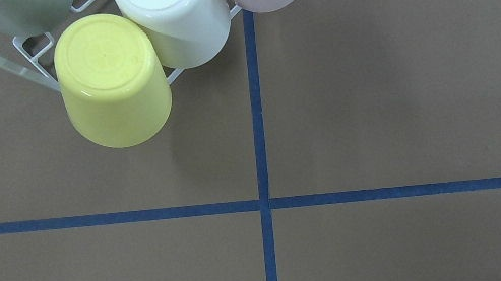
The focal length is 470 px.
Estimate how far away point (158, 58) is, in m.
0.334
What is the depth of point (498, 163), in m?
0.426
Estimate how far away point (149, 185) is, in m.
0.428
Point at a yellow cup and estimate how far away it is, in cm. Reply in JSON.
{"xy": [115, 89], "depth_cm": 28.0}
